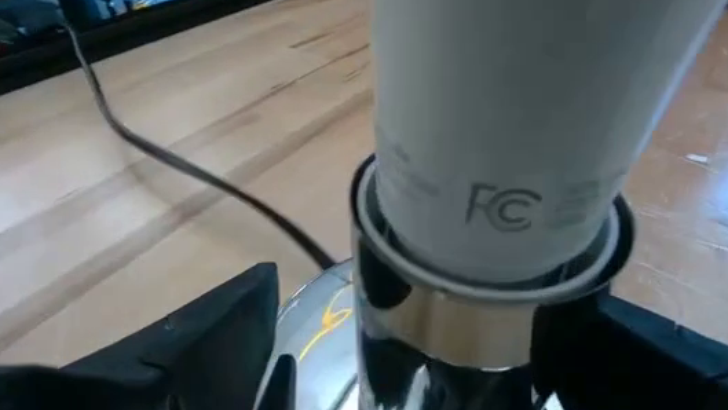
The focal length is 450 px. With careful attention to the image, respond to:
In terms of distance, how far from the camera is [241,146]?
254 mm

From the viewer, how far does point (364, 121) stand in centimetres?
27.5

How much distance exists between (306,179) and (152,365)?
0.178 metres

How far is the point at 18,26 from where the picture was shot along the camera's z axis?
11.84 inches

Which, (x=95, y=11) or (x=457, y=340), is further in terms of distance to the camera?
(x=95, y=11)

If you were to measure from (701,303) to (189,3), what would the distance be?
0.411m

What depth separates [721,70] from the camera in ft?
1.128

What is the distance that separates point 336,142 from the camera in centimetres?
25.9

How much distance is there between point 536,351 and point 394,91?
0.166 ft

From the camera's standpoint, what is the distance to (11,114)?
0.941 ft

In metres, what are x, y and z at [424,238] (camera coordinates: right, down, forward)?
(0.009, 0.005, 0.067)

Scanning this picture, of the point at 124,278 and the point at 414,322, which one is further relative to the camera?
the point at 124,278

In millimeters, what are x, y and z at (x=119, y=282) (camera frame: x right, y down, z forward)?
(-103, 33, 183)

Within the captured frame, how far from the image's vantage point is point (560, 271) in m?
0.069

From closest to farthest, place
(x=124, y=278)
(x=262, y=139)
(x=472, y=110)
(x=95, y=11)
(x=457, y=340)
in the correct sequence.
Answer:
(x=472, y=110)
(x=457, y=340)
(x=124, y=278)
(x=262, y=139)
(x=95, y=11)

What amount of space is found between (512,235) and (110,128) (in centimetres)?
28.5

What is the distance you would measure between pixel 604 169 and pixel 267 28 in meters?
0.387

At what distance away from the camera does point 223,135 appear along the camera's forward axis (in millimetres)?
263

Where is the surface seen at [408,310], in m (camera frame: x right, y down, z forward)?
(0.007, 0.017, 0.074)

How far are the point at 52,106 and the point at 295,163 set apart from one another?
18.9 centimetres

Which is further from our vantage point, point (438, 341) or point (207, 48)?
point (207, 48)

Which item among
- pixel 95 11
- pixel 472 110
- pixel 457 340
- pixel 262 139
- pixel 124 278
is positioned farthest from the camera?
pixel 95 11

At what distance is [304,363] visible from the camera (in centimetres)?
15.5
